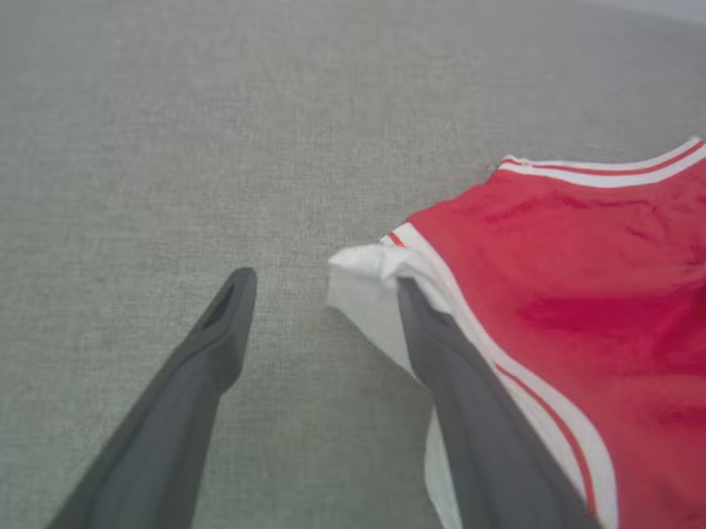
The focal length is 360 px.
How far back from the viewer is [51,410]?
14.2cm

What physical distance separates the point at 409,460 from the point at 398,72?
9.18 inches

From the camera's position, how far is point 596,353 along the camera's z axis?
6.74 inches

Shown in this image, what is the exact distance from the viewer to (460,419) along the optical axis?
0.068 metres

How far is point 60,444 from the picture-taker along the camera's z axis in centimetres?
13.9

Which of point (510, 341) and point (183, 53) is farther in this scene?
point (183, 53)

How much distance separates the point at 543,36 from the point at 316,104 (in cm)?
21.3

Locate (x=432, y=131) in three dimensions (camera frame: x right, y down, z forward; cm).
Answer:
(4.9, -8.3, 22.1)

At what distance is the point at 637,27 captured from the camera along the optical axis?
330 mm

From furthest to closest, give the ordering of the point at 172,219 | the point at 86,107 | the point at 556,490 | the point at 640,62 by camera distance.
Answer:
the point at 640,62
the point at 86,107
the point at 172,219
the point at 556,490

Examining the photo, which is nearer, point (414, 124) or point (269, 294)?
point (269, 294)

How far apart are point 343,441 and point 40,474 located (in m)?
0.122

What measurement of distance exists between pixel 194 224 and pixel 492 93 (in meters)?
0.212

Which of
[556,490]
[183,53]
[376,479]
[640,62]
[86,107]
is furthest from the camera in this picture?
[640,62]

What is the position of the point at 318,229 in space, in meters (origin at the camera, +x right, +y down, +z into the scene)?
(-0.018, -0.018, 0.184)

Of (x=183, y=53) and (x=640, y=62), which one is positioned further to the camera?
(x=640, y=62)

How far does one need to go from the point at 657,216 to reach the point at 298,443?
226 millimetres

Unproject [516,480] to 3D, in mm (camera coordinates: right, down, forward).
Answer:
(25, 33, 56)

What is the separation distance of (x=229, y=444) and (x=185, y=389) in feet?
0.325

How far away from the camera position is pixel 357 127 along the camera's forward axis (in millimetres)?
216

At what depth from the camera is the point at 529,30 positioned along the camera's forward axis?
29.2cm

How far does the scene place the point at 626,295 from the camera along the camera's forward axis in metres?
0.173

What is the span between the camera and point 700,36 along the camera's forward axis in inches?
13.74
